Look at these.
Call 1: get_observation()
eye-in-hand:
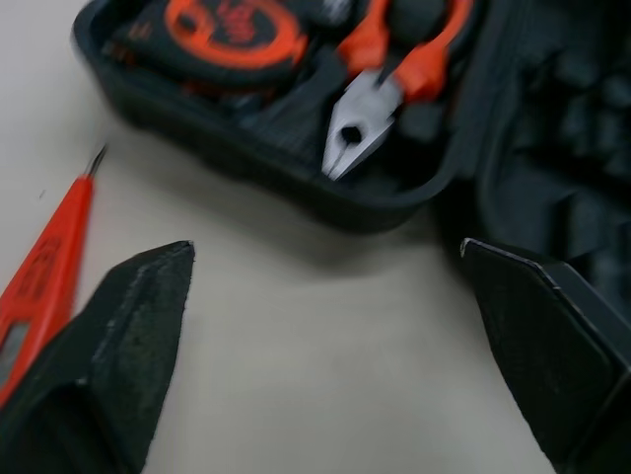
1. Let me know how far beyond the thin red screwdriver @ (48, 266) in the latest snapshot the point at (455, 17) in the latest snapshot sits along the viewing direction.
0.052 meters
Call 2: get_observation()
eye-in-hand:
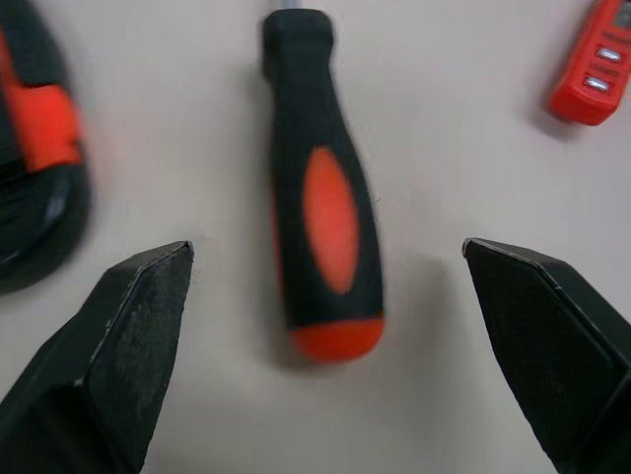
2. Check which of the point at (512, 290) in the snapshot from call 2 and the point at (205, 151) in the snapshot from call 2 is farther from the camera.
the point at (205, 151) in the snapshot from call 2
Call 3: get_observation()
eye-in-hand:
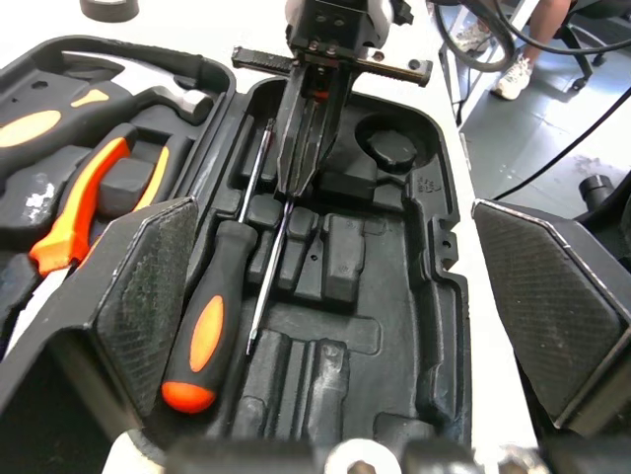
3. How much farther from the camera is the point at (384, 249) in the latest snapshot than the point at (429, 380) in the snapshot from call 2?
0.140 meters
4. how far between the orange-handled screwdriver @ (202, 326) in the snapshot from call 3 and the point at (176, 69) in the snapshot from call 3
0.201 meters
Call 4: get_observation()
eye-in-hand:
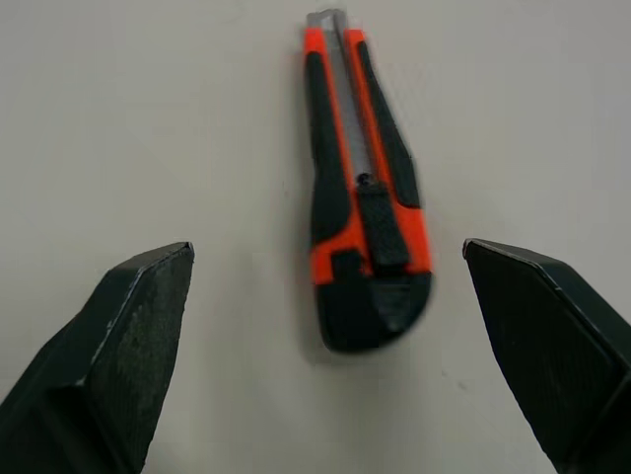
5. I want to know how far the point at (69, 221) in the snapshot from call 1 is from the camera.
0.136 meters
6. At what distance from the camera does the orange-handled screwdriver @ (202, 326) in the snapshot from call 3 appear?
0.169 meters
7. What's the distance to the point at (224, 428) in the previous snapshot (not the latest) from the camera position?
0.159 meters
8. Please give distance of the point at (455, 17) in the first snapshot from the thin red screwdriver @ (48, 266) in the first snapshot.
0.197 meters
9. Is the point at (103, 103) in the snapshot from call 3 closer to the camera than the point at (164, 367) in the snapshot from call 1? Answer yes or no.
no
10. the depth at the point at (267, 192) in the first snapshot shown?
0.150 meters
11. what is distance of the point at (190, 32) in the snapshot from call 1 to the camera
0.148 meters
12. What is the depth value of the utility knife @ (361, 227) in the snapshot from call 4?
0.126 meters
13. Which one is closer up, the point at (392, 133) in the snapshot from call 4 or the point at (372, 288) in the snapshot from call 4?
the point at (372, 288) in the snapshot from call 4
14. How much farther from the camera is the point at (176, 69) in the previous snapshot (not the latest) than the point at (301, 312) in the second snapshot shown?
0.187 meters
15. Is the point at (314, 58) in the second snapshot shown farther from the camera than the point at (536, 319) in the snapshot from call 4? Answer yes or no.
yes
